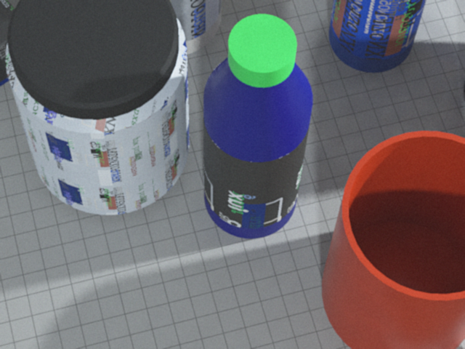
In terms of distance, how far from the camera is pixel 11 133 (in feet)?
2.244

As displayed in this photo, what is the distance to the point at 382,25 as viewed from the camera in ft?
2.161

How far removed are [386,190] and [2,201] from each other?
0.215 m

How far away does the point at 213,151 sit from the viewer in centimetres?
58.3

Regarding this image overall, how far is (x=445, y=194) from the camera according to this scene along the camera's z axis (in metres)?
0.616

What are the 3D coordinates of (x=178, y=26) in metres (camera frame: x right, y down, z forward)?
(-0.026, -0.071, 0.573)

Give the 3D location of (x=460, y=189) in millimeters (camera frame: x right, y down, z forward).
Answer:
(116, 8, 603)

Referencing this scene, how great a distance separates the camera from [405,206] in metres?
0.641

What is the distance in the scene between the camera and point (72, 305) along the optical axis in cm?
64.0

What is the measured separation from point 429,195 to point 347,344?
0.090 metres

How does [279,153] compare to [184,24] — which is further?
[184,24]

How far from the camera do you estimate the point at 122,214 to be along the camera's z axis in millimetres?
664

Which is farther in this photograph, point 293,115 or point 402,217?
point 402,217

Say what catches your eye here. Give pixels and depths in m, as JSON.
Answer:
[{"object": "bottle", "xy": [255, 129], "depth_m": 0.549}]

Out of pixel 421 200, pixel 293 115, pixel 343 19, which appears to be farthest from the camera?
pixel 343 19

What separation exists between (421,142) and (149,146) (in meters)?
0.136

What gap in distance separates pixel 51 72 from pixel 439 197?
0.212 metres

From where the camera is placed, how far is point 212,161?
1.952 feet
